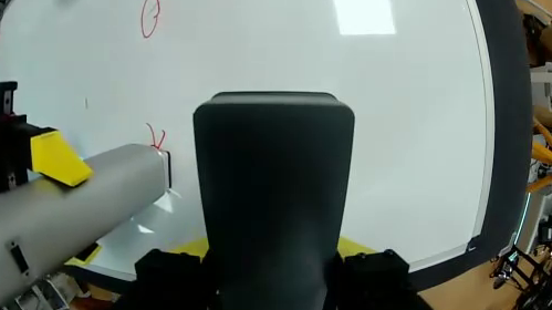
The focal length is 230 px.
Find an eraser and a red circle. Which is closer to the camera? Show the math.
Eraser: pixel (272, 182), depth ≈ 7.4 cm
Red circle: pixel (152, 12), depth ≈ 17.8 cm
Comparison: 7.4 < 17.8
Closer: eraser
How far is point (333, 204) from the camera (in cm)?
7.7
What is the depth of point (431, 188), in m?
0.188
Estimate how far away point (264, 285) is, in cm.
8.8
